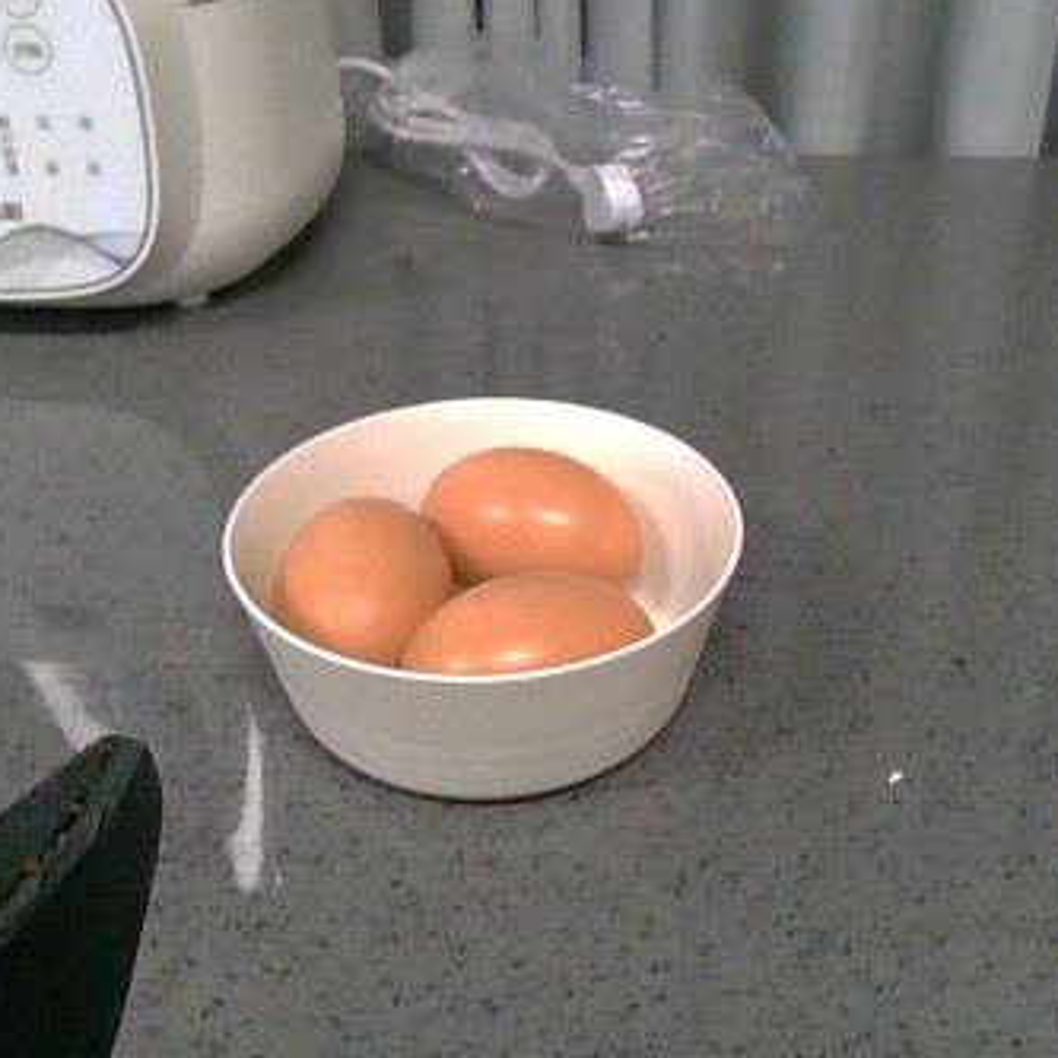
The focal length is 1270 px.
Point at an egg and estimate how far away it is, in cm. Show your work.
Pixel: (538, 617)
Endpoints: (427, 622), (649, 622)
Apparent size = 649 - 427 = 222 px
True size ≈ 4.8 cm
Depth = focal length × true size / apparent size = 1270 × 4.8 / 222 = 27.5 cm
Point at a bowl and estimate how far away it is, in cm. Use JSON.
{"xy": [440, 735], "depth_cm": 25.9}
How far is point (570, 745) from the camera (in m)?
0.27
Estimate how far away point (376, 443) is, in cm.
33.1
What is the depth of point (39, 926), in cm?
7.9
